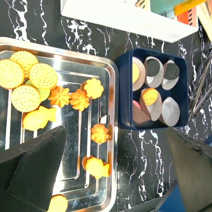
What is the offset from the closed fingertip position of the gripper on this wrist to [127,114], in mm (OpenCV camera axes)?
(37, -3, 220)

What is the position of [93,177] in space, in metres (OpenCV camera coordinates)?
(-0.027, 0.157, 0.378)

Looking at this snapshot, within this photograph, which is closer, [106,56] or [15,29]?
[15,29]

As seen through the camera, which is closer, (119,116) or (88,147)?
(88,147)

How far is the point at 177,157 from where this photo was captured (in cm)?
12.1

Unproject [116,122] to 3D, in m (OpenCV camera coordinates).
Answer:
(0.024, 0.039, 0.398)

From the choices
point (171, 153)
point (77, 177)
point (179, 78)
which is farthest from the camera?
point (179, 78)

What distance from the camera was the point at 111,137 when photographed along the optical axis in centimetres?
39.5

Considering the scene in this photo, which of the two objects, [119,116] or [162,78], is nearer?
[119,116]

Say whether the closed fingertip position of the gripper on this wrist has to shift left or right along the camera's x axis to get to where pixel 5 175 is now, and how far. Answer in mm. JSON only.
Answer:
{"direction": "left", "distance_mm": 51}

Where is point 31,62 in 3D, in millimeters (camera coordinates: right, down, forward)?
(-134, -79, 323)

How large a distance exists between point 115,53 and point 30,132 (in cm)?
25.6

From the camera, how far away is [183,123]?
44.5 cm

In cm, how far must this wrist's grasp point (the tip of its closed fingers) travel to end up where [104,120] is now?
24.4

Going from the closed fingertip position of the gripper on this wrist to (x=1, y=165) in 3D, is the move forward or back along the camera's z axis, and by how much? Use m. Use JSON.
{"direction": "back", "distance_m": 0.078}

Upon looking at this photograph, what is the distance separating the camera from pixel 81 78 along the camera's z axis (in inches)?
14.80

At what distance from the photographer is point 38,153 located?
101 mm

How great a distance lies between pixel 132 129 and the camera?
36.7 centimetres

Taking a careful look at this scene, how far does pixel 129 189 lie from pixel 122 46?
35.6 centimetres

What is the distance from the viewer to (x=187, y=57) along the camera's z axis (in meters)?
0.532

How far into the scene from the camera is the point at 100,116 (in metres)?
0.390

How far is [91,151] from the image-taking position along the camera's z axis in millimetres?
378

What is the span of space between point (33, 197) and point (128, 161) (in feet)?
1.144

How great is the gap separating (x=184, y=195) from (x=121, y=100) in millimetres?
296

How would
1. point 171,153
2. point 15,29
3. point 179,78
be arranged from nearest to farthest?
point 171,153
point 15,29
point 179,78

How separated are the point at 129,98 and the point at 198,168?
11.19 inches

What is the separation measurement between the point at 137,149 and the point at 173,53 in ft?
1.005
